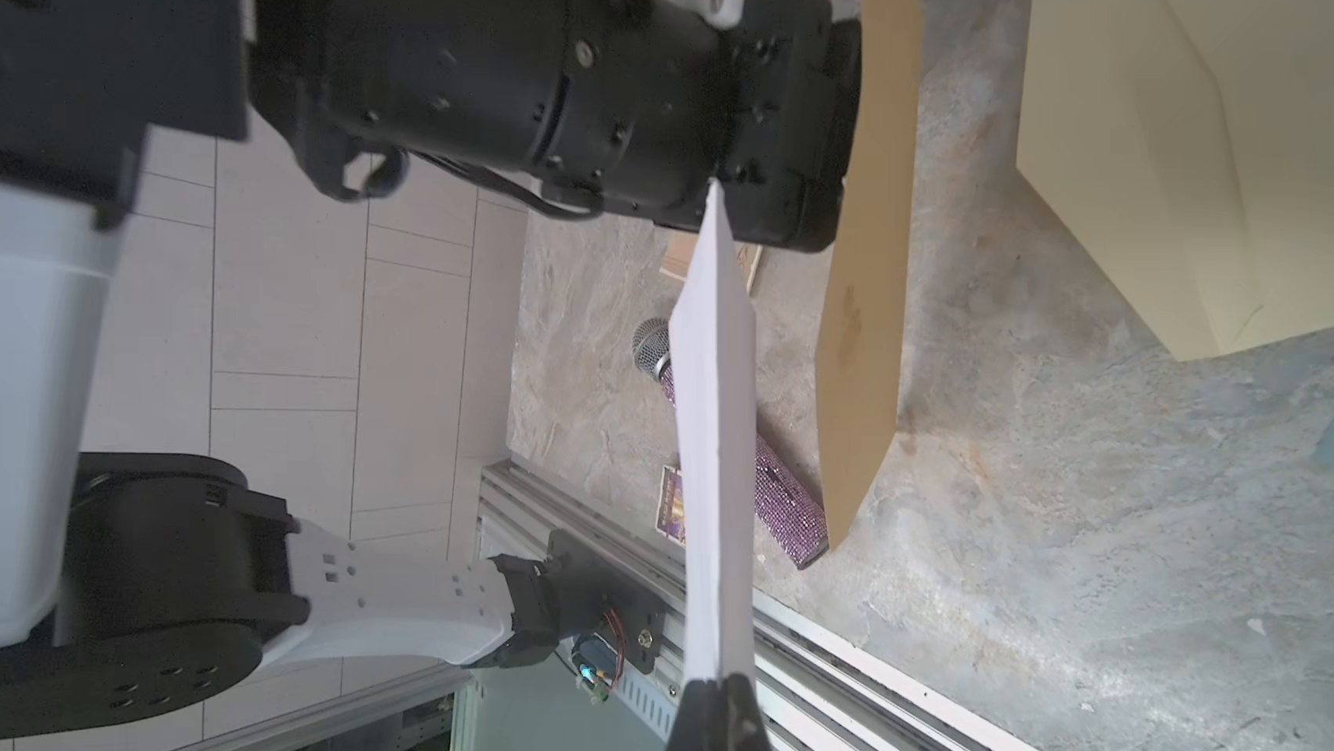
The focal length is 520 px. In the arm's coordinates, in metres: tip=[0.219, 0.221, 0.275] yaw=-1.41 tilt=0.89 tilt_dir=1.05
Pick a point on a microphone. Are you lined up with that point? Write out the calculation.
Microphone: pixel (791, 513)
Going straight down, the gripper lands at: (1053, 518)
Error right in the image ≈ -0.153 m
Error up in the image ≈ -0.011 m
Image right, in the arm's axes = (cos(yaw), sin(yaw)) = (cos(-1.41), sin(-1.41)) = (0.160, -0.987)
Image up, in the arm's axes = (-sin(yaw), cos(yaw)) = (0.987, 0.160)
Move = error right · image right + error up · image up = -0.153 · (0.160, -0.987) + (-0.011) · (0.987, 0.160) = (-0.035, 0.149) m
New position = tip + move = (0.219, 0.221) + (-0.035, 0.149) = (0.184, 0.370) m
Length of the move = √((-0.035)² + 0.149²) = 0.153 m
Lined up (within 0.02 m)? 0.153 ≥ 0.02, so no
